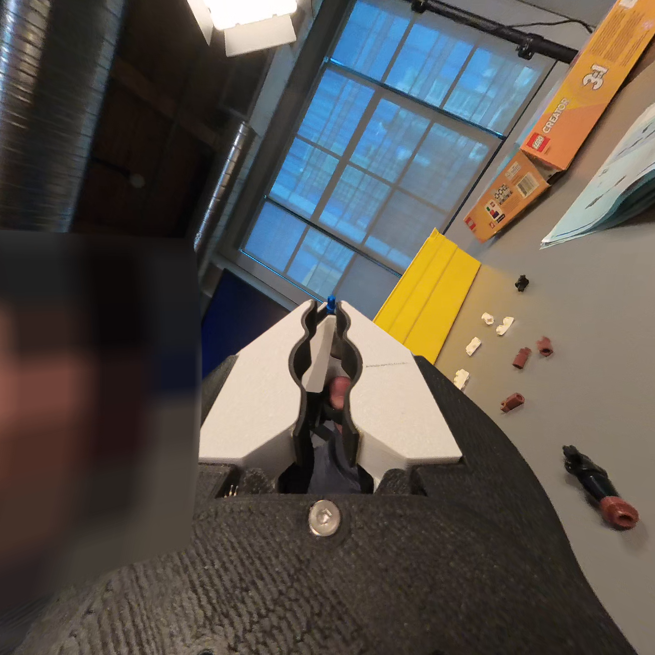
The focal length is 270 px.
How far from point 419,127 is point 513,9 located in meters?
1.080

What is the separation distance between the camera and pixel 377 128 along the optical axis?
292.6cm

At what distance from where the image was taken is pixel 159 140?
2467 millimetres

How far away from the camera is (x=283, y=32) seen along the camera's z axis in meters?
0.873

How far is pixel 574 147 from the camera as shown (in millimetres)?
333

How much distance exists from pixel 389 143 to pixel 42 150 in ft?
9.181

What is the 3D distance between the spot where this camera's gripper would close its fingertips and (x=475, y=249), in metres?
0.626

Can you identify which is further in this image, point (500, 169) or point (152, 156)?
point (152, 156)

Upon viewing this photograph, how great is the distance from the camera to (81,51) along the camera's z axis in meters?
1.370

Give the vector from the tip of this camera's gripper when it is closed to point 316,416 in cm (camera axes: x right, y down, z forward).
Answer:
(-0.9, 8.6, 7.1)

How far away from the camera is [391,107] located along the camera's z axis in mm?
2862

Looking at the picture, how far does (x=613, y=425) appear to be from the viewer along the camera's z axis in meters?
0.100

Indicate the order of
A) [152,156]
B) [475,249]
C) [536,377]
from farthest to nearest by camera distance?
[152,156] → [475,249] → [536,377]

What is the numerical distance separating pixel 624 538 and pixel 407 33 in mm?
4059

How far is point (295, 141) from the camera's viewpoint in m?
3.178

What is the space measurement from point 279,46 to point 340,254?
1.798m

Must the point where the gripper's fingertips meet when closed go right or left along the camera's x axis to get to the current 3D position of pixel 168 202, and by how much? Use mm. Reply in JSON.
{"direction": "left", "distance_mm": 1670}

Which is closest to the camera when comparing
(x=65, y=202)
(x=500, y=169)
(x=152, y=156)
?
(x=500, y=169)

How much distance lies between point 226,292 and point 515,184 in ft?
5.820

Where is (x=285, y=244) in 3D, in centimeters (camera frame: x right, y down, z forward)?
(-51.2, -101.4, 336.9)

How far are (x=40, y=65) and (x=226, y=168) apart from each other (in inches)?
53.48

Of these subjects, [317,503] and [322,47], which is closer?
[317,503]

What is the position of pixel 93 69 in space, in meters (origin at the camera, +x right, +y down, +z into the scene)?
(-1.227, -1.354, 1.442)

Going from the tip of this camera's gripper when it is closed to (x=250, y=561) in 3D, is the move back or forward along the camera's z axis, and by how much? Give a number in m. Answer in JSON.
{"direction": "back", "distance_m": 0.108}

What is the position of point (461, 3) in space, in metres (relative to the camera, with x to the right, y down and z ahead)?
(1.224, -2.954, 2.507)

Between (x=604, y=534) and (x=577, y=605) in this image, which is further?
(x=604, y=534)

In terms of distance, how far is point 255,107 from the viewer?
2.311 meters
